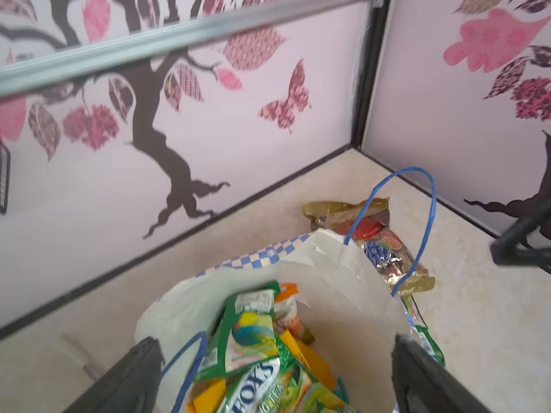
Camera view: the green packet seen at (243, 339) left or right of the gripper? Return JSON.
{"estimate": "left"}
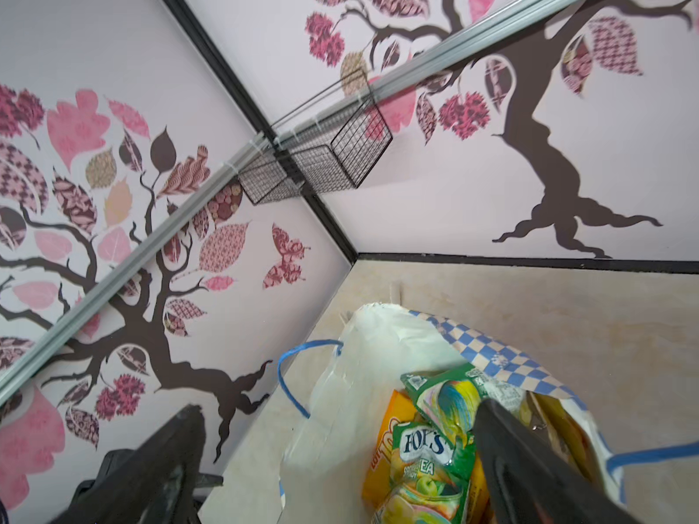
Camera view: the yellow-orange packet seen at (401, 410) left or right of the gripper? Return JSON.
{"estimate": "right"}
